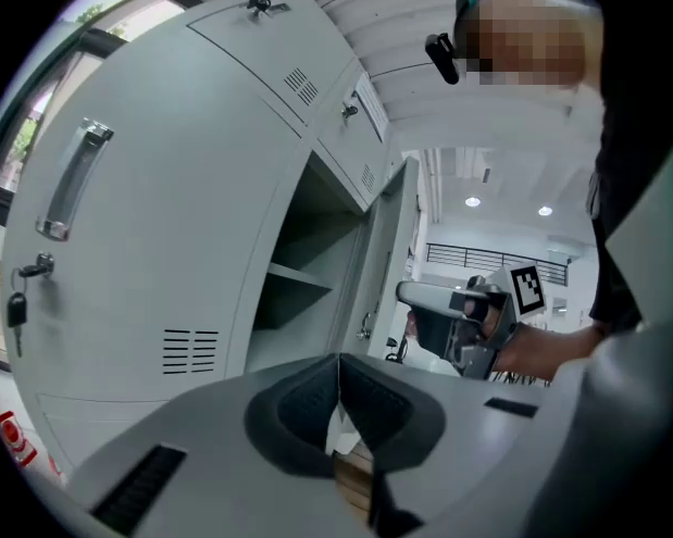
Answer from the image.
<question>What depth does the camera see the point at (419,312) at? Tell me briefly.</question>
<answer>The z-distance from the camera to the point at (419,312) is 20.4 centimeters.</answer>
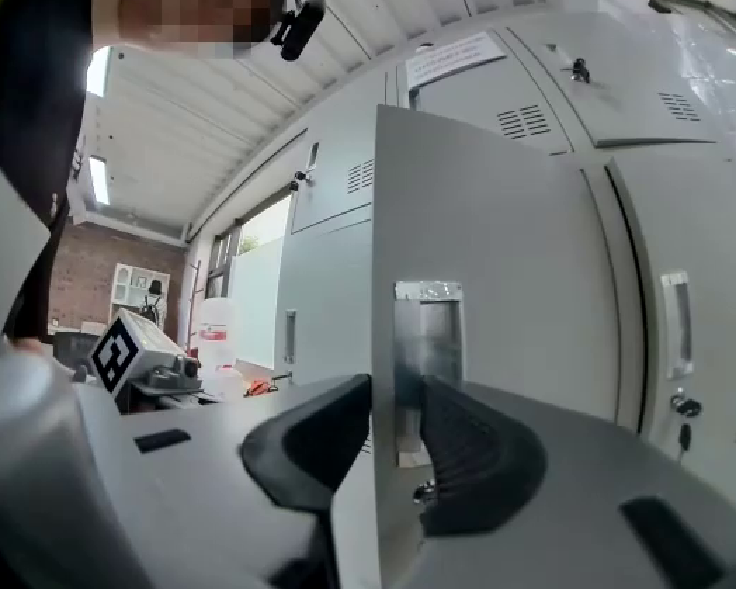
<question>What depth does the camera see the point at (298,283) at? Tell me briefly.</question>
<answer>The z-distance from the camera to the point at (298,283) is 44.0 centimeters.</answer>
